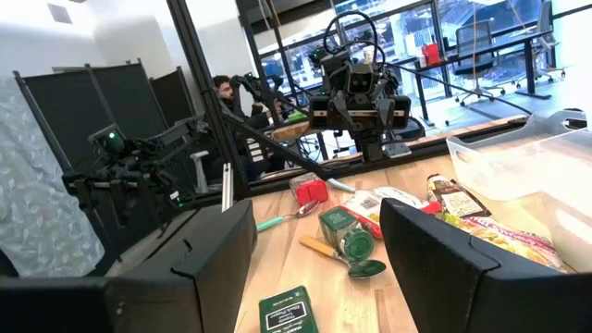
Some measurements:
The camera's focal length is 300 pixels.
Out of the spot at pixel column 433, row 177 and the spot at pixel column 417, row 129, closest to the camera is the spot at pixel column 433, row 177.
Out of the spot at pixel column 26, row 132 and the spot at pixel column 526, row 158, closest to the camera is the spot at pixel column 526, row 158.
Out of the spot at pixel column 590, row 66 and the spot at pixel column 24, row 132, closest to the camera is the spot at pixel column 24, row 132.
